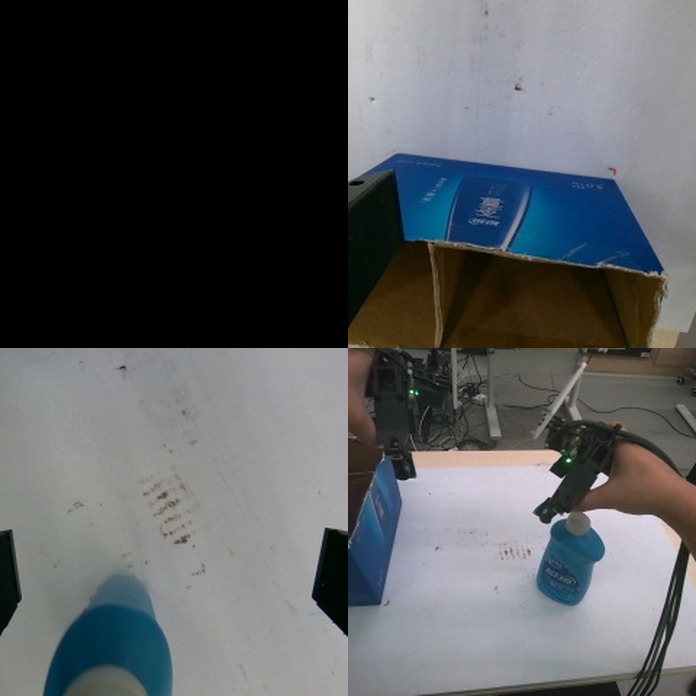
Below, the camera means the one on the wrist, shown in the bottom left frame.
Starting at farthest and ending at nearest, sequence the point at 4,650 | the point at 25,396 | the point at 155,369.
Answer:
the point at 155,369
the point at 25,396
the point at 4,650

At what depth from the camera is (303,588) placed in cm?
31.3

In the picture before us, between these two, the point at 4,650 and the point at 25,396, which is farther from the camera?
the point at 25,396

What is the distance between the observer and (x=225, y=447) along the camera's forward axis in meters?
0.32

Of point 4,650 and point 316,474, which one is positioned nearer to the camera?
point 4,650

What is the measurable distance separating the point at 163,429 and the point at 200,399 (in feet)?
0.16

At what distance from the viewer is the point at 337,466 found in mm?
332

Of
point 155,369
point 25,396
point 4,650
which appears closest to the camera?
point 4,650

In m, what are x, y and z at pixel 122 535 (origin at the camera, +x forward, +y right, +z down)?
(0.294, -0.049, 0.013)

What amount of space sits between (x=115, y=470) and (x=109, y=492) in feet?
0.07

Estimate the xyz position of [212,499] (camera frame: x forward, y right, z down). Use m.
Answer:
(0.310, 0.036, -0.022)

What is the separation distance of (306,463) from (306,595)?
12.7cm

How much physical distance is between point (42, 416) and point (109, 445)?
72mm

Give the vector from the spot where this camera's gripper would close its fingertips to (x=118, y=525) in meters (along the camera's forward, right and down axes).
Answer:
(0.181, -0.047, -0.003)

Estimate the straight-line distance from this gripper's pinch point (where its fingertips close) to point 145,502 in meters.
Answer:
0.19

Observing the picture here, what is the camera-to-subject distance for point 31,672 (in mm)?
268

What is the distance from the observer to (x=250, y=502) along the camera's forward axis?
1.034ft

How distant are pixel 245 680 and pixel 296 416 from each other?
258 mm

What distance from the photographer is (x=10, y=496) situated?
282 millimetres

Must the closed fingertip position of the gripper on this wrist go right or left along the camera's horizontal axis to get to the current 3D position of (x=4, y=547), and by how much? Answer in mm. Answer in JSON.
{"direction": "left", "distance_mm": 44}

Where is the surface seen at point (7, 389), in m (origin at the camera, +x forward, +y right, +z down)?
(0.293, -0.165, -0.133)

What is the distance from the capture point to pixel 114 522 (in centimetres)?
29.4

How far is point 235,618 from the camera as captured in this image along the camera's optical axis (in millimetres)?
301

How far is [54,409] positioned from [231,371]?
0.18 metres

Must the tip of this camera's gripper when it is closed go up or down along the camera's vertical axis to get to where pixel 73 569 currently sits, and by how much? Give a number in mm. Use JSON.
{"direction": "down", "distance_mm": 37}

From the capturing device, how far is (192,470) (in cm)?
31.0

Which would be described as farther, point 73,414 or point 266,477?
point 266,477
